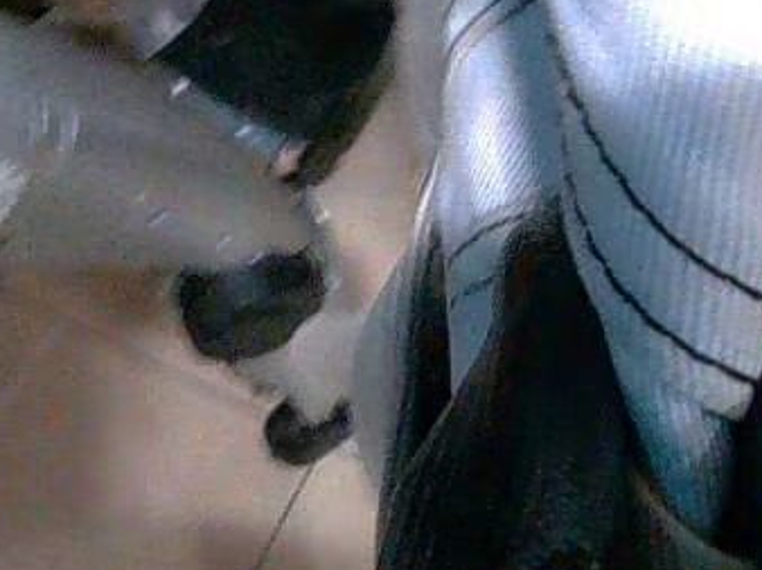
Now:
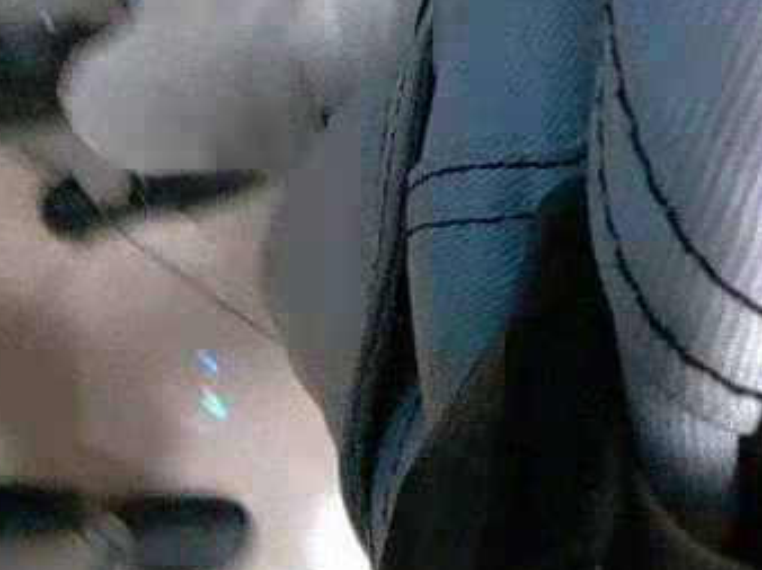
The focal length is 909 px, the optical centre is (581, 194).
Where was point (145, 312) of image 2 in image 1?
[368, 516]
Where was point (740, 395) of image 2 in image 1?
moved
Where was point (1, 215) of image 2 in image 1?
[234, 453]
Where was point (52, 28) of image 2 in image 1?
[252, 258]
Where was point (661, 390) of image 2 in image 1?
moved
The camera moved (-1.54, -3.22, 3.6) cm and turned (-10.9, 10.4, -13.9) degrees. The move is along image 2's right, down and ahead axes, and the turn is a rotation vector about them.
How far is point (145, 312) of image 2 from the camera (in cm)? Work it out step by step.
In image 1: (368, 516)
Lens distortion: small
With the camera's turn undone = (368, 516) rotated by (10.9, -10.4, 13.9) degrees = (145, 267)
Shift in y = 267 - 312 = -45 px
Pixels from centre = 267 - 194 = 73 px
Depth = (focal length * move down - pixels from centre * move ahead) / shift = (909 * (-3.22) - 73 * 3.6) / (-45) = (-2926.98 - 262.8) / (-45) = -3189.78 / (-45) = 70.9 cm
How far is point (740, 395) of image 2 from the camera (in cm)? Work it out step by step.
In image 1: it moved, so can't triangulate
Depth ≈ 5.8 cm
